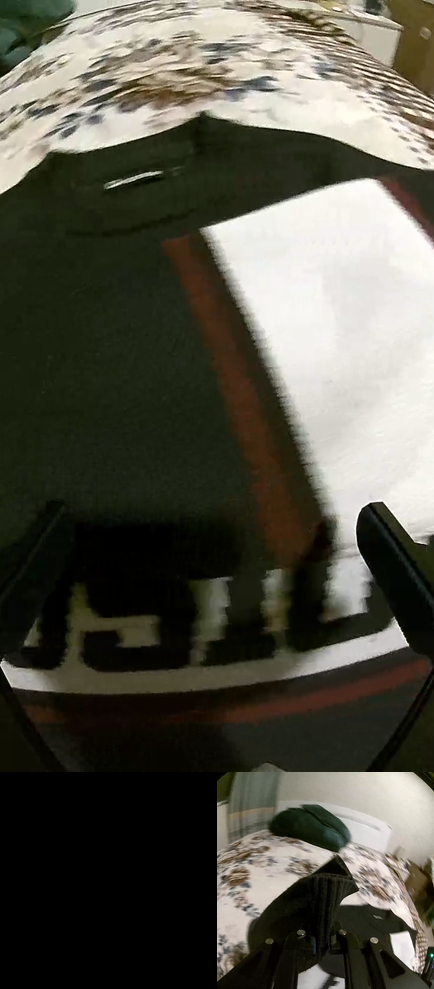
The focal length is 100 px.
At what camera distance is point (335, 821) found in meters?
0.96

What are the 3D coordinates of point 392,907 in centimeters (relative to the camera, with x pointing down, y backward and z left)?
(13.9, -45.5, -35.5)

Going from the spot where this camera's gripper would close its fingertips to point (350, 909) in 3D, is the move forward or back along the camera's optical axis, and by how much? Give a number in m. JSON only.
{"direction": "forward", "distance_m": 0.264}

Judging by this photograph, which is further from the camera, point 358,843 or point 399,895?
point 358,843

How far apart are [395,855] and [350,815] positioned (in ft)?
3.13

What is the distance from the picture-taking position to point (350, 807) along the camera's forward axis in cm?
112.6

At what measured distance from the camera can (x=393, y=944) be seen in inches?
10.96

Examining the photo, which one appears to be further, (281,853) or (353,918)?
(281,853)

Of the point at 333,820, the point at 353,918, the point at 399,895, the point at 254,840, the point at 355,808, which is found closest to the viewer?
the point at 353,918

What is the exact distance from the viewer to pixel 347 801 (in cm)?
108.7

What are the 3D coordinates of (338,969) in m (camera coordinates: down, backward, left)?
(0.238, -0.203, -0.038)

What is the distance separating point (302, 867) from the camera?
0.55 m

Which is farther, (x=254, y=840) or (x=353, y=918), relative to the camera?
(x=254, y=840)

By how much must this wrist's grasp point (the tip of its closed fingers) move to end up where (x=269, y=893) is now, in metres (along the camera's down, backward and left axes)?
(0.009, -0.241, 0.220)

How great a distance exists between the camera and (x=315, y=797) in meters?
1.09

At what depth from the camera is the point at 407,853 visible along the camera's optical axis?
1.34 meters

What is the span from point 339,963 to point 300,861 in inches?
21.46

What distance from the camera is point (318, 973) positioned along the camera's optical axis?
18.8cm

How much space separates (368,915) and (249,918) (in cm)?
45.1

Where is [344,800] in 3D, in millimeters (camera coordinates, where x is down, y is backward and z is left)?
(-1095, -1076, -266)

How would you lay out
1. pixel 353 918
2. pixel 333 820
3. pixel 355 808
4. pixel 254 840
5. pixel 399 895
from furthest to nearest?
1. pixel 355 808
2. pixel 333 820
3. pixel 254 840
4. pixel 399 895
5. pixel 353 918

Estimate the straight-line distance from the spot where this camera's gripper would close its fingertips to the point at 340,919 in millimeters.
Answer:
243

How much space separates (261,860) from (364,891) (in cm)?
59.8

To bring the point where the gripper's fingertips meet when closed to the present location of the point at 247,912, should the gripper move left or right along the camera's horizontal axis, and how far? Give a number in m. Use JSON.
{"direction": "left", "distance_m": 0.269}

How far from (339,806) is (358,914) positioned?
4.447 feet

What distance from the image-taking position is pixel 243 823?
769mm

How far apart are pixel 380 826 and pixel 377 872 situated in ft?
2.95
